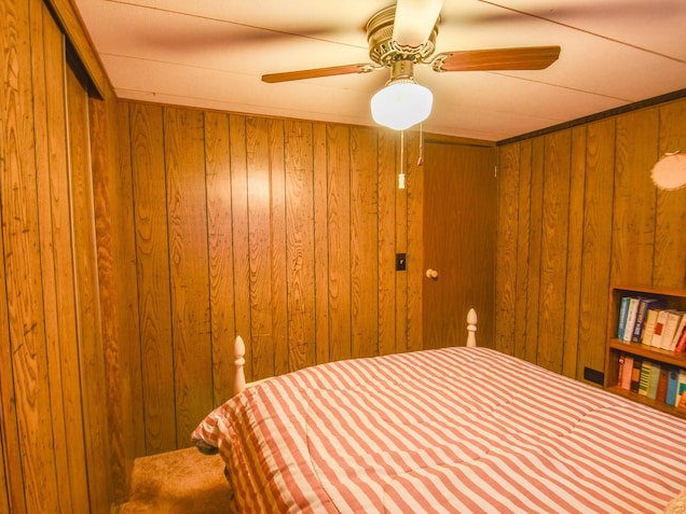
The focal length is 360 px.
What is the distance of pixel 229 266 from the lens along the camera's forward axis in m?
2.34

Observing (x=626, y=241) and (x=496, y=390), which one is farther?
(x=626, y=241)

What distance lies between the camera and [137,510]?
1.81 meters

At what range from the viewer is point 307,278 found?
8.38 feet

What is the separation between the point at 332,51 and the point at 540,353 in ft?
8.71

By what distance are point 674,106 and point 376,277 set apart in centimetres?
205

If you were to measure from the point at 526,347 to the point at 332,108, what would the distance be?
2415 millimetres

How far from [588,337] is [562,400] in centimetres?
141

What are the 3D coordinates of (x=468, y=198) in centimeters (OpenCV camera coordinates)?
(107, -50, 305)

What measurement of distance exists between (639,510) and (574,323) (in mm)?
1996

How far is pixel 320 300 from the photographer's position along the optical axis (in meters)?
2.60

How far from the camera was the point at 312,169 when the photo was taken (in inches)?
99.6

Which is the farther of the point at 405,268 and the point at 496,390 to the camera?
the point at 405,268

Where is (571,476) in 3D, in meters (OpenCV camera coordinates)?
(0.62, 0.60, 0.97)

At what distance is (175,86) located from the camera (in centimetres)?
189

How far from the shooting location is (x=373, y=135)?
2.71m

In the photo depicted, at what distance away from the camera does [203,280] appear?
228 cm

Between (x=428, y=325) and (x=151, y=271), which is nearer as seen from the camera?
(x=151, y=271)

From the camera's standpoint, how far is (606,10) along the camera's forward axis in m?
1.22

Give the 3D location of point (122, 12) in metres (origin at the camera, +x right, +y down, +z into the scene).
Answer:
(-0.77, -0.85, 1.24)

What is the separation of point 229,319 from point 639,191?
271cm

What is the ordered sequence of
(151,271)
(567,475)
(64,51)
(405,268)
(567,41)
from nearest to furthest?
(567,475) < (64,51) < (567,41) < (151,271) < (405,268)

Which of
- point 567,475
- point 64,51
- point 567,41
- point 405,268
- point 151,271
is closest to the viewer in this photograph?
point 567,475
